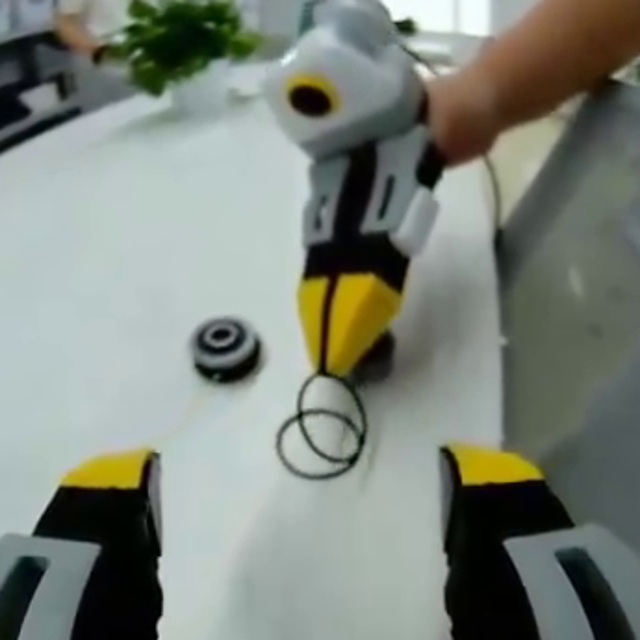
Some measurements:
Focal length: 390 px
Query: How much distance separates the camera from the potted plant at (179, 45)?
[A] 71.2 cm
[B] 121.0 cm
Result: A
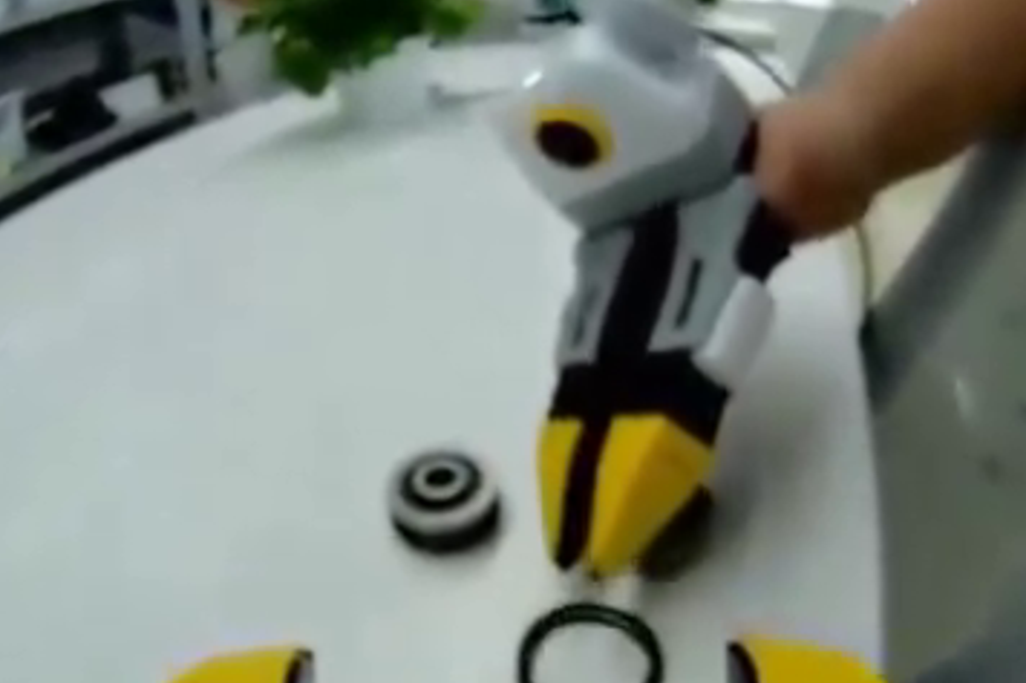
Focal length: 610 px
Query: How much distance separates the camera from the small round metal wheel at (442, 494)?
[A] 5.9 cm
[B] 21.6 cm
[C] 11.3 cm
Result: B
